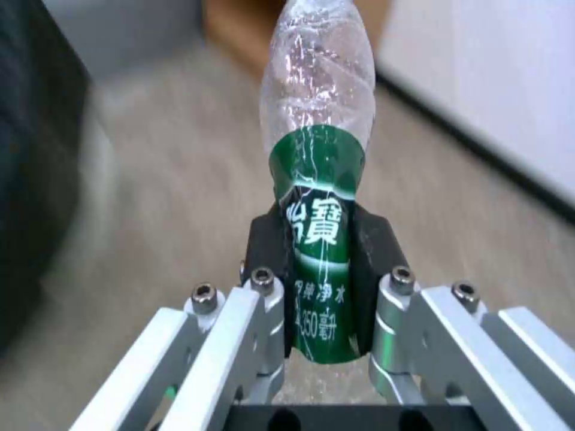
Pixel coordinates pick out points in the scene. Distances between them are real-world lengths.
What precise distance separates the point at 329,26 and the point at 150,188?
528mm

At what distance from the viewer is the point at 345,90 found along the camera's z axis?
125 mm

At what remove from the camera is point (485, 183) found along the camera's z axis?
77.9 centimetres

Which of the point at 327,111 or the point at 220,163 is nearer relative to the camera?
the point at 327,111

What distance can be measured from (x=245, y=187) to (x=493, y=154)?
0.669 m

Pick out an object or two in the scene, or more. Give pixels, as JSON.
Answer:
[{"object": "clear bottle", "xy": [317, 180]}]

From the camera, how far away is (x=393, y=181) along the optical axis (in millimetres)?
719

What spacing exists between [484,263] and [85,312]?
76.9 centimetres

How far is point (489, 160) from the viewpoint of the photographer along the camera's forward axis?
791mm

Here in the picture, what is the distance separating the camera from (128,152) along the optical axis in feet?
1.984

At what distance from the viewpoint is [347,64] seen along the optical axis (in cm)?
12.7

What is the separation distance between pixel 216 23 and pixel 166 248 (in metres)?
0.540

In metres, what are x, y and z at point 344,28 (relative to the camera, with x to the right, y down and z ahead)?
(0.025, -0.064, 0.130)

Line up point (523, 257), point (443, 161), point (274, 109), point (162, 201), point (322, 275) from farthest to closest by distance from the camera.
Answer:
point (443, 161) > point (523, 257) > point (162, 201) > point (274, 109) > point (322, 275)

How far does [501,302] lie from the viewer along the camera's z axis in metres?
0.593

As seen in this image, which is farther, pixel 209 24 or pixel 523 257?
pixel 209 24

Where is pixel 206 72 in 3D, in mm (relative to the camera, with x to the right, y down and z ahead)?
(-222, -297, 794)

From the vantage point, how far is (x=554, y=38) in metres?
0.627
